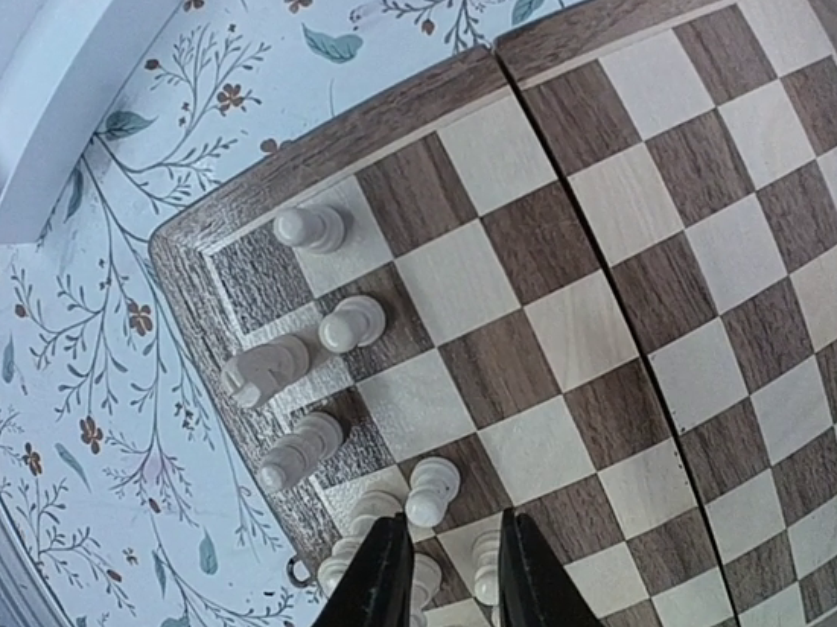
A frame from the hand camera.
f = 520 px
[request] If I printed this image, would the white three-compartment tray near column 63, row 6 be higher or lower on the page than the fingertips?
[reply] higher
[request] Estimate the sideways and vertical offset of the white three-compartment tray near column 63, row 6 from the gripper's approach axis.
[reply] left 8.1 inches and up 5.1 inches
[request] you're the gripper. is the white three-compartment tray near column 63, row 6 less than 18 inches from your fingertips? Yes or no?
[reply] yes
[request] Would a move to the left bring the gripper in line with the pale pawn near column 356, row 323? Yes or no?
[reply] yes
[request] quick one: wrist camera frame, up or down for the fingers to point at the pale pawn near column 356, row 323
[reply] up
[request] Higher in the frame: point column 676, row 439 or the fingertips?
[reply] point column 676, row 439
